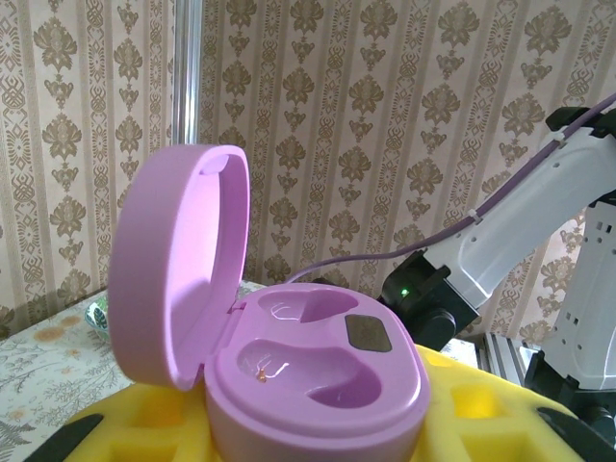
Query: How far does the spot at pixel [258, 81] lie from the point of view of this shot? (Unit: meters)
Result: 0.785 meters
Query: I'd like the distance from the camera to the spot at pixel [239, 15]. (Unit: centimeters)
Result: 76.2 centimeters
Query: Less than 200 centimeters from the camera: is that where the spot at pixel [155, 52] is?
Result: yes
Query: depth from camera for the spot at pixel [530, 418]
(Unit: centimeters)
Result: 6.4 centimeters
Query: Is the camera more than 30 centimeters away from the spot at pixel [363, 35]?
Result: yes
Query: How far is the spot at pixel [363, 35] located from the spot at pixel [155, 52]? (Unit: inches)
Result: 16.2 inches
